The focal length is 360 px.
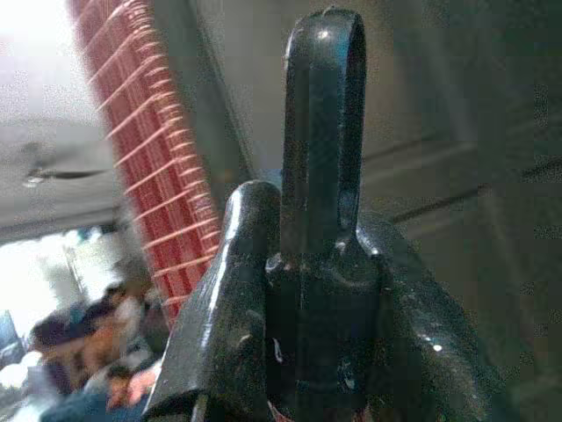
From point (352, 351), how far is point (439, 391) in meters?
0.016

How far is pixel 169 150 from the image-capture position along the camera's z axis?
1.668 ft

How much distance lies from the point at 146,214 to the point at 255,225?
0.531 metres

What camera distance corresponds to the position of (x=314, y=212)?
60 millimetres

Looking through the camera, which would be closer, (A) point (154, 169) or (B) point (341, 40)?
(B) point (341, 40)

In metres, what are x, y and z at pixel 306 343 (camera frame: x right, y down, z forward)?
(0.004, 0.024, 0.064)

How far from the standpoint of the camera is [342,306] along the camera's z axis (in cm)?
6.2

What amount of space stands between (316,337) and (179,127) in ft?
1.590

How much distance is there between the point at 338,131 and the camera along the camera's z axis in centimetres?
5.9

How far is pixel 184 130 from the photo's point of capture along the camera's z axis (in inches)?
19.82

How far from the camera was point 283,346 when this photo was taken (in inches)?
2.61

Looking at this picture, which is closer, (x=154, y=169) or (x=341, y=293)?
(x=341, y=293)

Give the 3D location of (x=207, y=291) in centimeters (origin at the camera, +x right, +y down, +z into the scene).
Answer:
(-1.4, 1.4, 6.2)

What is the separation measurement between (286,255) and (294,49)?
0.035 meters

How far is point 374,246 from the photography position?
2.82 inches

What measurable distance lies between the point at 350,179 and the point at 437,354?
0.030 m

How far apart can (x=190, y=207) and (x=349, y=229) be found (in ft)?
1.554

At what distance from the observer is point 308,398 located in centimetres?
6.8

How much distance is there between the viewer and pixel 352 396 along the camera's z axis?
6.8cm

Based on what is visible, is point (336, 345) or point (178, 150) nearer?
point (336, 345)

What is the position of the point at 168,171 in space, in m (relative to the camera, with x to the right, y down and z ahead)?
(-0.171, -0.055, 0.519)
